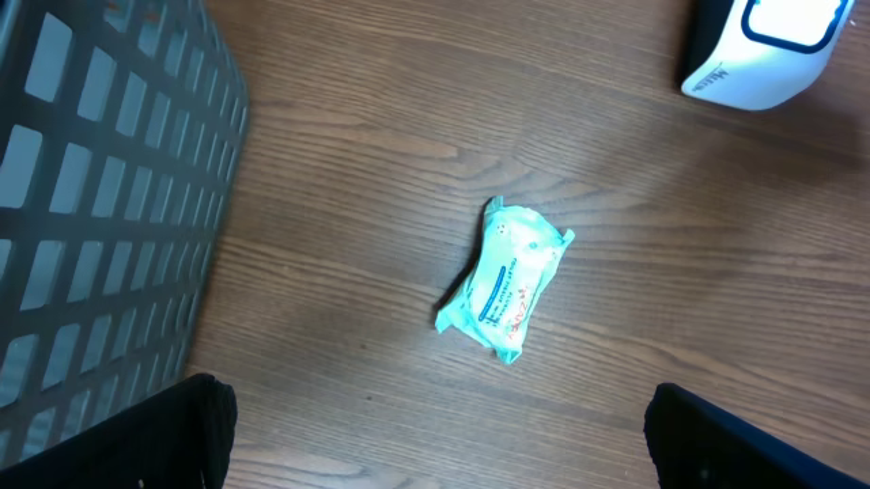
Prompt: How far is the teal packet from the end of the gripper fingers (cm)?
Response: 26.2 centimeters

